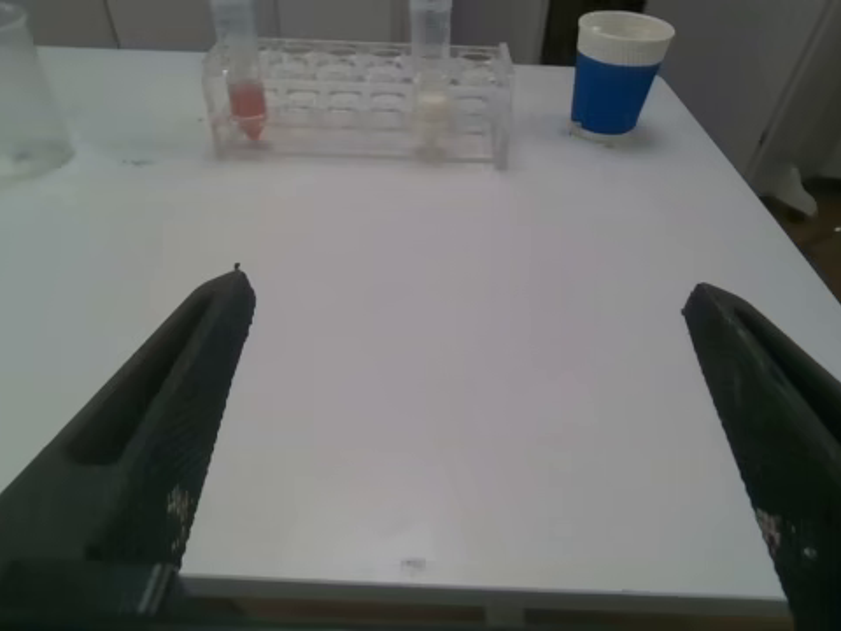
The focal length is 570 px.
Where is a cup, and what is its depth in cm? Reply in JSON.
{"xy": [622, 37], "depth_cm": 44.1}
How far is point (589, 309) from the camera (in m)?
0.344
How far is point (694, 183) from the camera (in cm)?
45.8
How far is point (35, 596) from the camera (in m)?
0.058
